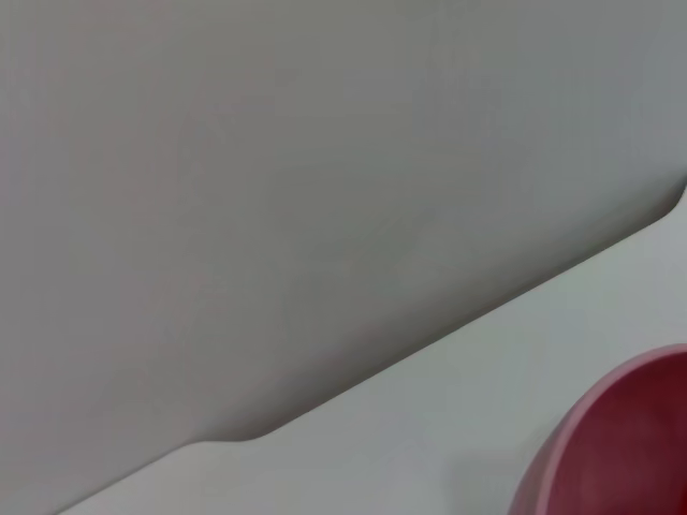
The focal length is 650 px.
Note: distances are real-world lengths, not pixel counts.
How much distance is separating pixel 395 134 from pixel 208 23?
11.5cm

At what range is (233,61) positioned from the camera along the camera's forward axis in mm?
270

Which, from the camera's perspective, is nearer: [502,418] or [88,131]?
[88,131]

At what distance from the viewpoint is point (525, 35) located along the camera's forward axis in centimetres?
32.7

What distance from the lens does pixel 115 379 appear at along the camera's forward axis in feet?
1.200

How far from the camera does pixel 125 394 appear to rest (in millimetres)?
377

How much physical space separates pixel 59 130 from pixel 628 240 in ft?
1.140

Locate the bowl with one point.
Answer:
(633, 452)

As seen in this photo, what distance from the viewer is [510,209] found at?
411 millimetres

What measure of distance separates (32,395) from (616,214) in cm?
38.6

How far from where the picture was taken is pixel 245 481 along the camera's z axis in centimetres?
40.0

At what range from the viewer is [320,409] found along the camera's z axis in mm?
417

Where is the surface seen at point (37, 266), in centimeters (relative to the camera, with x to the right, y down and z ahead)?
(-13.6, 0.3, 30.0)

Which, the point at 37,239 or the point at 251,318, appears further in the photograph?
the point at 251,318

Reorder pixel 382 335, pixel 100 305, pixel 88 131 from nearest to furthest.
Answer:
pixel 88 131, pixel 100 305, pixel 382 335

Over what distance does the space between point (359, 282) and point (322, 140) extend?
4.33 inches

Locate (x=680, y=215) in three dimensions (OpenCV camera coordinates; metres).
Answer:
(0.225, -0.030, 0.432)

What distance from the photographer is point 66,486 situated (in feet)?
1.340
